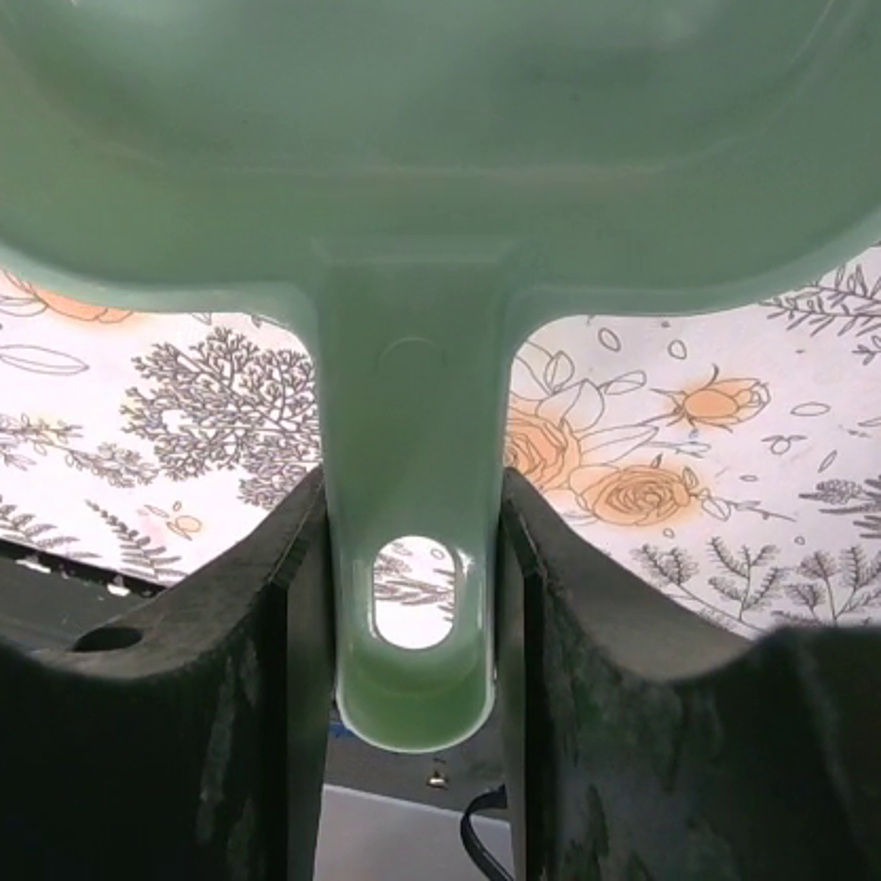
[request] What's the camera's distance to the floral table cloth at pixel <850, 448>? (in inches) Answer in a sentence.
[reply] The depth of the floral table cloth at pixel <850, 448> is 8.0 in.
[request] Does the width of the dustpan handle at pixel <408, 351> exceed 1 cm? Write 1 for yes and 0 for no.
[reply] 1
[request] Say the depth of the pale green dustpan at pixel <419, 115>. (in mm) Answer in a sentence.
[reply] Seen from the camera, the pale green dustpan at pixel <419, 115> lies at a depth of 120 mm.
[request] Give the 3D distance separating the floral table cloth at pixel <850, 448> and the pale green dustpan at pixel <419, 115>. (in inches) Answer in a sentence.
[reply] The real-world distance between the floral table cloth at pixel <850, 448> and the pale green dustpan at pixel <419, 115> is approximately 5.7 in.
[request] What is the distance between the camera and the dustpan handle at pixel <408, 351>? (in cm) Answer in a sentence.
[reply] The camera sees the dustpan handle at pixel <408, 351> at a depth of 11.0 cm.
